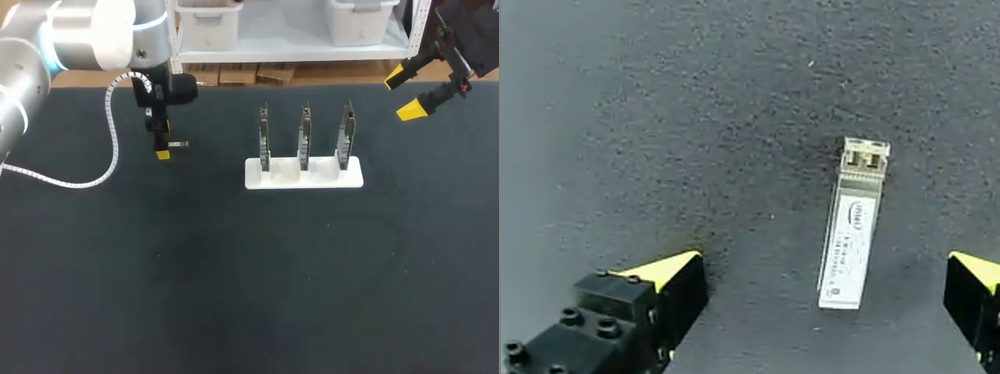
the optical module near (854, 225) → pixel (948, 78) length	6.0 cm
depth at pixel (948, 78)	9.5 cm
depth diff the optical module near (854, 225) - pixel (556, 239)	-2.1 cm
